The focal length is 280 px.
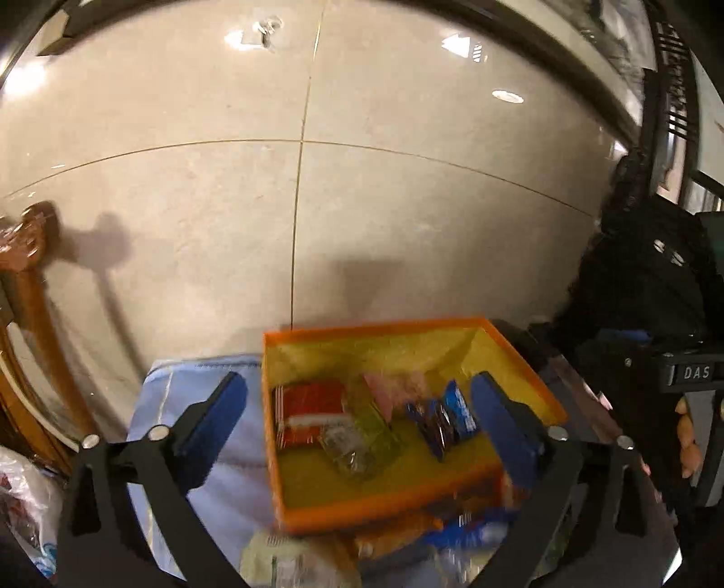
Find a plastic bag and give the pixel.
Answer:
(22, 497)

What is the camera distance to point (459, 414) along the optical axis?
340 millimetres

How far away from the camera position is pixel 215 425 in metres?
0.082

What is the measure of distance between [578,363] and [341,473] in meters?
0.482

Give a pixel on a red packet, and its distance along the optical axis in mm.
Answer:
[312, 402], 335 mm

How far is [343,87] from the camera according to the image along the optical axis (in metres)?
0.228

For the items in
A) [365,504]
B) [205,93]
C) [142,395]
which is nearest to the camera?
[365,504]

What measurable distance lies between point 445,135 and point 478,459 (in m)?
0.410

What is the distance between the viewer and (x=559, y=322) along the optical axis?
0.389m

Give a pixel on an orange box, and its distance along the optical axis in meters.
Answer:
(375, 327), 0.353 meters

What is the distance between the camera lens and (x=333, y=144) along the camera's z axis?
26.3 cm

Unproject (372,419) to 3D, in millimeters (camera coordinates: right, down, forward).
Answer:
(19, 157, 332)

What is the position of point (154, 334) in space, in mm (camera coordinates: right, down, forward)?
(-310, 57, 340)

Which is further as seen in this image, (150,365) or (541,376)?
(541,376)

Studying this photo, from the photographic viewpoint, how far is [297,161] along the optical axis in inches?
10.48

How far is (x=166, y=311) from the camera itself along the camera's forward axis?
326mm

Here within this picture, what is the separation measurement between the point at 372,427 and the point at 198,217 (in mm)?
329

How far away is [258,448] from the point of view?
0.951 ft

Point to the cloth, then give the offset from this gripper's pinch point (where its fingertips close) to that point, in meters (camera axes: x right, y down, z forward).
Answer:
[226,474], offset (-0.153, 0.172, 0.118)

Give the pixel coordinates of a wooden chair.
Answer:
(27, 281)

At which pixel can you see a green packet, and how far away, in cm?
[371,429], 31.9 cm

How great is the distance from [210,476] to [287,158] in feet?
1.215

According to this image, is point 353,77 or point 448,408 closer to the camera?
point 353,77
